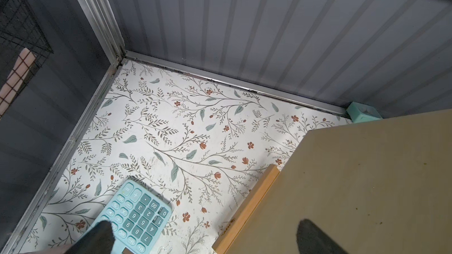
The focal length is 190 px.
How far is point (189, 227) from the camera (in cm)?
38.6
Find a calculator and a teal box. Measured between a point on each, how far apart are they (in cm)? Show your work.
Calculator: pixel (137, 214), depth ≈ 37.3 cm
Teal box: pixel (363, 113), depth ≈ 47.7 cm
Difference across the image ≈ 56.4 cm
Depth difference = 47.7 − 37.3 = 10.4 cm
Total distance = √(difference across the image² + depth difference²) = √(56.4² + 10.4²) = 57.4 cm
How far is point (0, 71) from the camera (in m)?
0.171
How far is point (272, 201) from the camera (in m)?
0.337
